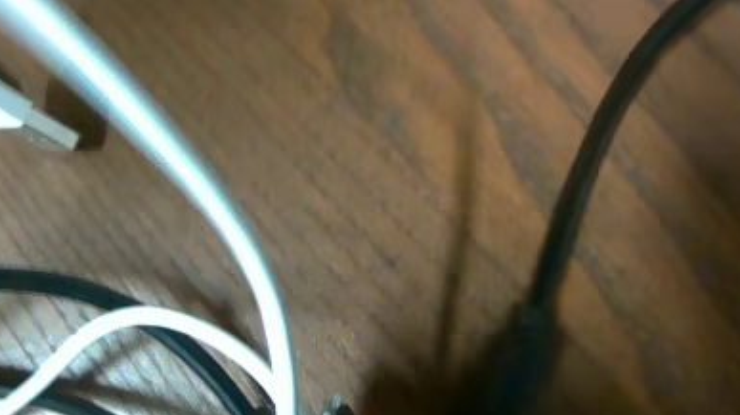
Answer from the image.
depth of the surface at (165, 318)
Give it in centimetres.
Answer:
12.1 centimetres
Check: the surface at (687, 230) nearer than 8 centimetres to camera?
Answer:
No
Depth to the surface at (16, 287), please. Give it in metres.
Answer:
0.125 metres
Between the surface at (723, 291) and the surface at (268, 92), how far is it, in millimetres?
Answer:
98 millimetres
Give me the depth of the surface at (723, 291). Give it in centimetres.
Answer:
12.5 centimetres
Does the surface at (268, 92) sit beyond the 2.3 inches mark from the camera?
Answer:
Yes
